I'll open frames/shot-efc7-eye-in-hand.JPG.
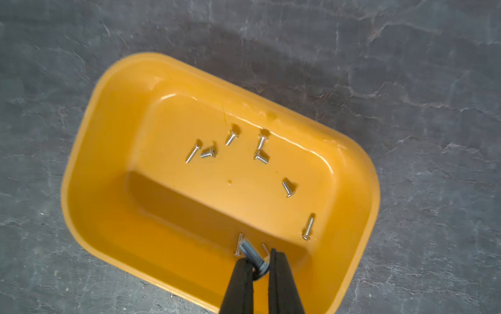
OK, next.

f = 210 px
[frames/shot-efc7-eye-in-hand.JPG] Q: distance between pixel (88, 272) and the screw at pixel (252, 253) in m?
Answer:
0.267m.
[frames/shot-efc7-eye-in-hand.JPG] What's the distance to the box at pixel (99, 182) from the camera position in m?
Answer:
0.212m.
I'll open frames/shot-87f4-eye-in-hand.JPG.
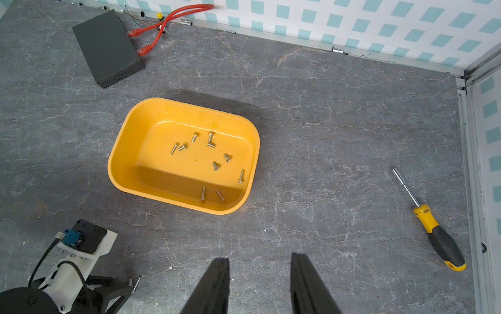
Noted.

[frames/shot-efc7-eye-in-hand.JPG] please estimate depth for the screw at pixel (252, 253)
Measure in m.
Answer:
0.090m.
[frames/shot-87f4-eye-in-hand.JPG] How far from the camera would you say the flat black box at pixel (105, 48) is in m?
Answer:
0.478m.
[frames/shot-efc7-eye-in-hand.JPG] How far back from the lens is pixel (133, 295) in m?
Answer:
0.255m.
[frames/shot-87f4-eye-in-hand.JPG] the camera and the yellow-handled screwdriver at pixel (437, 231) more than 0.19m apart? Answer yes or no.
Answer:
Yes.
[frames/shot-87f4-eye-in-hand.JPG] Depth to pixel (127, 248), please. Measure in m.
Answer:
0.393m.
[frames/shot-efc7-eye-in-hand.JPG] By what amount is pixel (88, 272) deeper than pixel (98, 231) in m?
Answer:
0.063m.
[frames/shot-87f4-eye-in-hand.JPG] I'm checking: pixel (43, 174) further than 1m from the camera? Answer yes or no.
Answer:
No.
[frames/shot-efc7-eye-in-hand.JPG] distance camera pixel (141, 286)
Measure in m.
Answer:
0.253m.
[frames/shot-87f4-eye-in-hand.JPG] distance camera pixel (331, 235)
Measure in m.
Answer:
0.387m.
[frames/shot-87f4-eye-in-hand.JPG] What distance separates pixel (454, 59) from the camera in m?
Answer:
0.489m.
